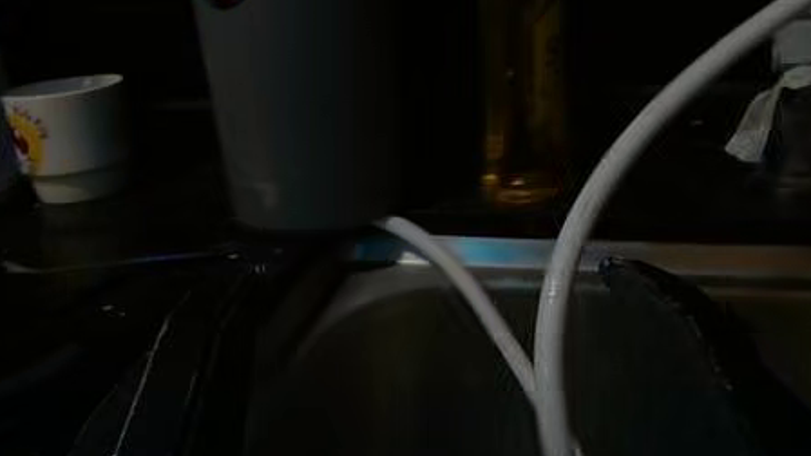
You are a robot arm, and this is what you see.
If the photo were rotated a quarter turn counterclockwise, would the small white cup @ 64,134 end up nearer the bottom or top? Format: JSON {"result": "bottom"}
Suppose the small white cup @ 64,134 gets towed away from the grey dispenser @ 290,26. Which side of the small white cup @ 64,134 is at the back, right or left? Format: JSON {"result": "right"}
